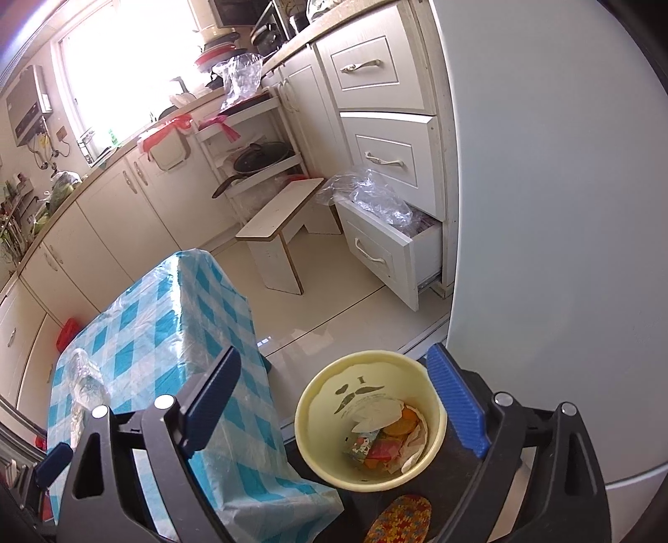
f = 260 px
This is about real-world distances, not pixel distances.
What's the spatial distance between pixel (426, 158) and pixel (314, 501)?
Looks like 57.2cm.

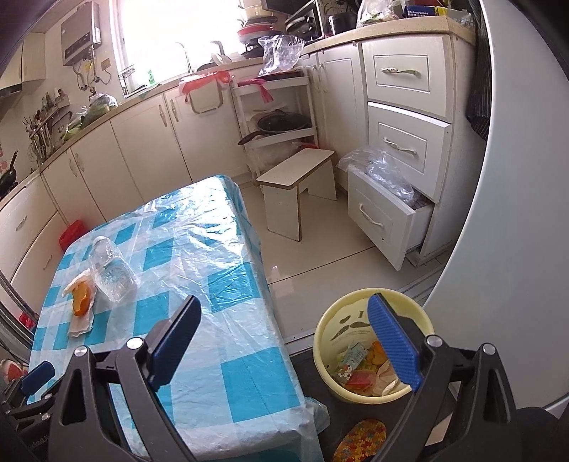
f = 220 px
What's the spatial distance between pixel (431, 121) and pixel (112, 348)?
Looks like 71.6cm.

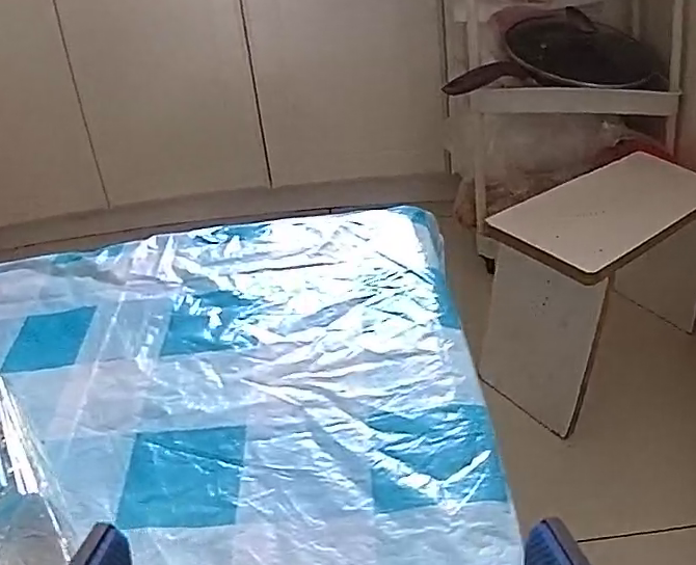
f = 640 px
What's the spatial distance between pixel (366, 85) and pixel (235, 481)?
Looks like 104.1cm.

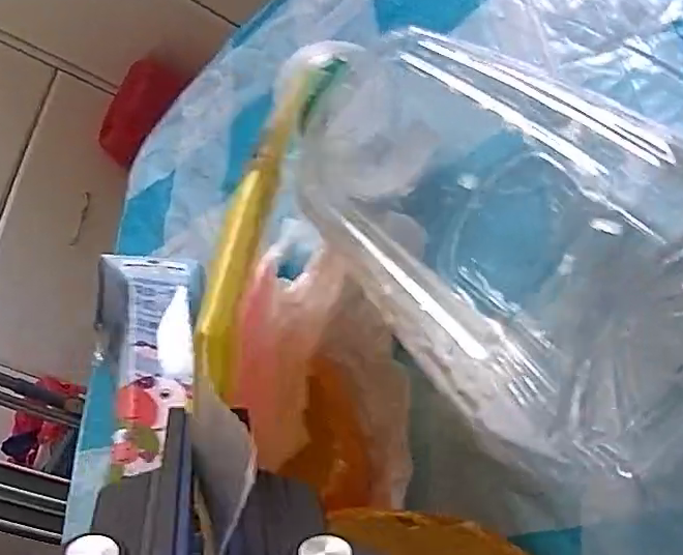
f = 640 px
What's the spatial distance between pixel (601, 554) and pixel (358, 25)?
Looks like 23.5cm.

